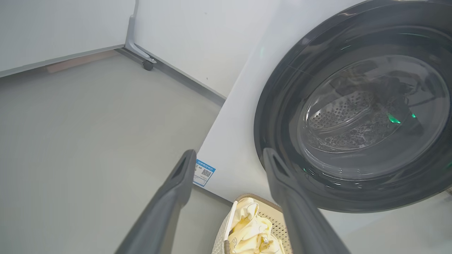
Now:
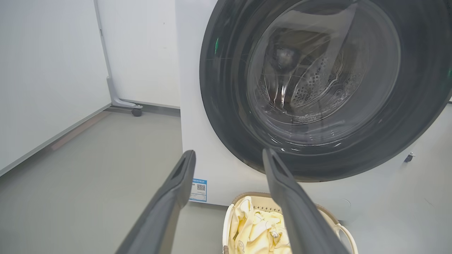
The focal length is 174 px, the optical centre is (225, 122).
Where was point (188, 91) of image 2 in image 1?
[247, 86]
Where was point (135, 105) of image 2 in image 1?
[149, 57]
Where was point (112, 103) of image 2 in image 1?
[125, 45]
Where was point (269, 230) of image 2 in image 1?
[261, 235]
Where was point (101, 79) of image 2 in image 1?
[123, 16]
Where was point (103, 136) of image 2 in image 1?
[107, 78]
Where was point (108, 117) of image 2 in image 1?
[115, 58]
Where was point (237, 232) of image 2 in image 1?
[233, 228]
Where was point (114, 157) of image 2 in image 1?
[116, 106]
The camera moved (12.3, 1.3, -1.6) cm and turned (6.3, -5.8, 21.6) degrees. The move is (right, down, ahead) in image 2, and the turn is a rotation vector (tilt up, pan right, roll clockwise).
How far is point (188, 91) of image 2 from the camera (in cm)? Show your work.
In image 1: (247, 86)
Lens distortion: small
Without the rotation = (247, 86) rotated by (-6.3, 5.8, -21.6) degrees = (253, 96)
Parallax in x = 253 - 188 = 65 px
Pixels from centre = 253 - 225 = 28 px
Depth = (focal length * move right - pixels from centre * move ahead) / parallax = (174 * 12.3 - 28 * (-1.6)) / 65 = (2140.2 - (-44.8)) / 65 = 2185 / 65 = 33.6 cm
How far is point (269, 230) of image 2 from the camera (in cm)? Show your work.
In image 1: (261, 235)
Lens distortion: small
Without the rotation = (261, 235) rotated by (-6.3, 5.8, -21.6) degrees = (331, 241)
Parallax in x = 331 - 269 = 62 px
Pixels from centre = 331 - 225 = 106 px
Depth = (focal length * move right - pixels from centre * move ahead) / parallax = (174 * 12.3 - 106 * (-1.6)) / 62 = (2140.2 - (-169.6)) / 62 = 2309.8 / 62 = 37.3 cm
